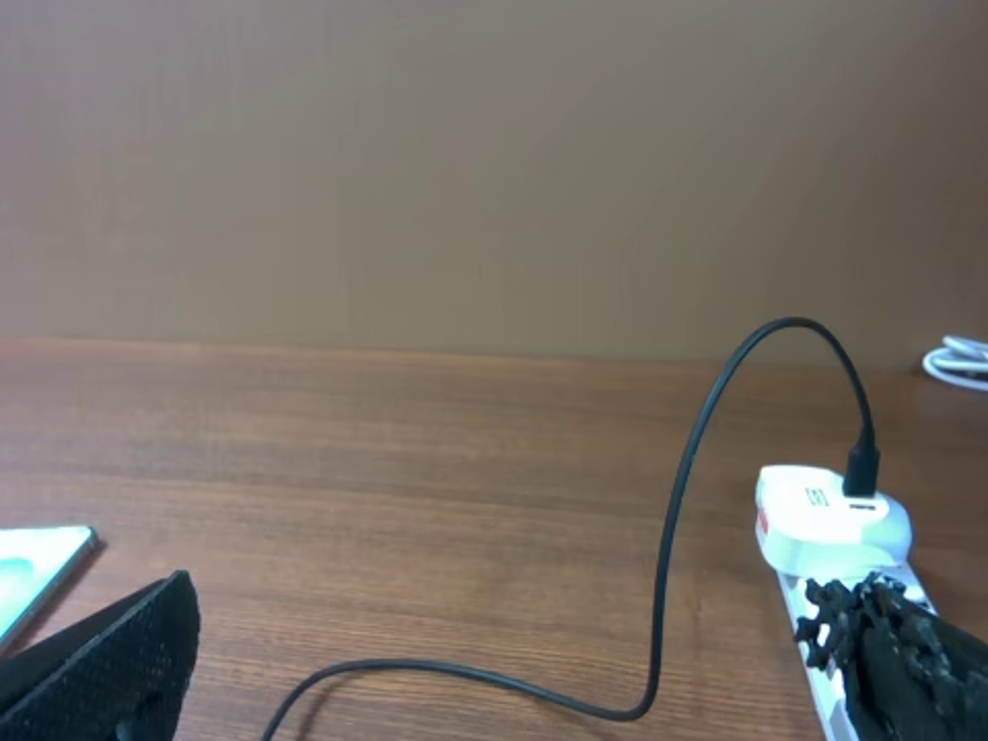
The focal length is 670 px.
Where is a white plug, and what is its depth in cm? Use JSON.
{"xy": [830, 536], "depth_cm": 32.2}
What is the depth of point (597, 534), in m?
0.397
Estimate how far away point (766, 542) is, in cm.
34.0
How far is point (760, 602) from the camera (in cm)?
34.6
